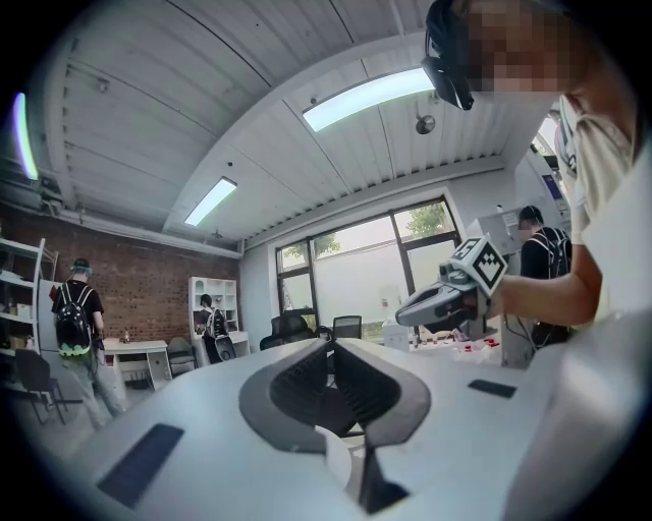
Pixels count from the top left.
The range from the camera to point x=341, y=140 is 58.2 inches.
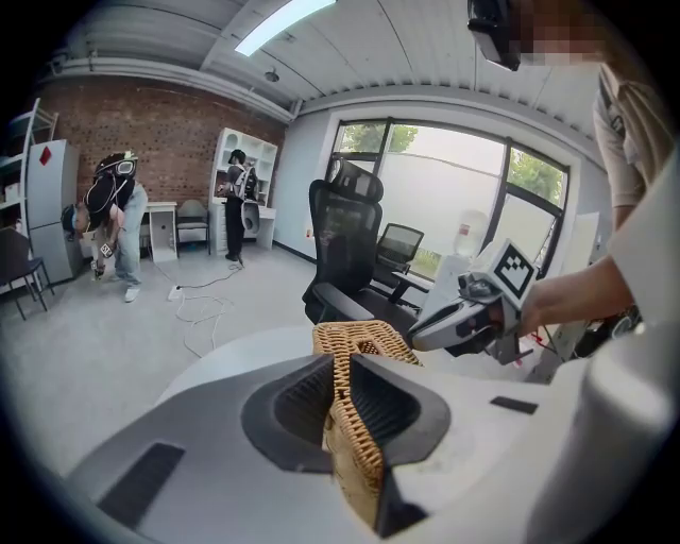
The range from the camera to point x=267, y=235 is 112.1 inches.
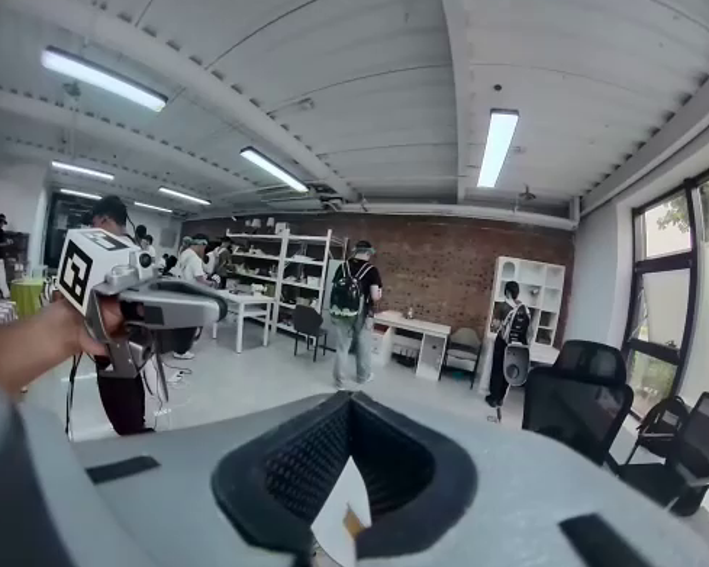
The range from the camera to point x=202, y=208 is 217.8 inches.
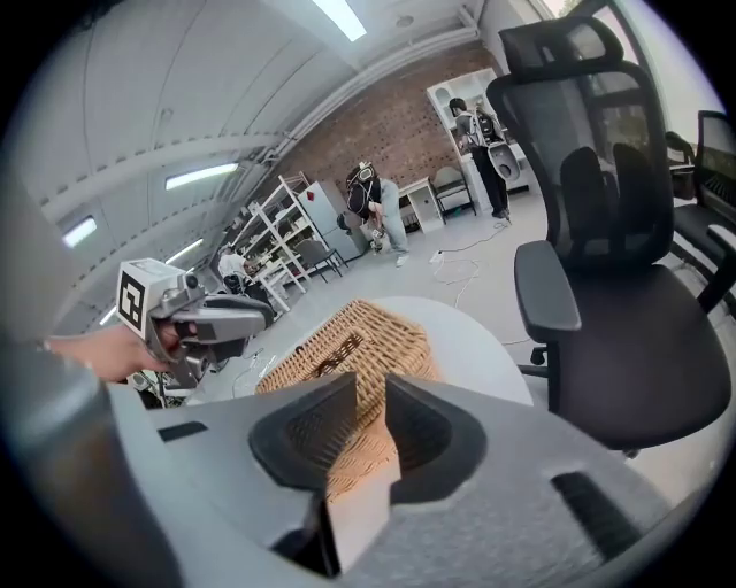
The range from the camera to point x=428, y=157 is 91.8 inches.
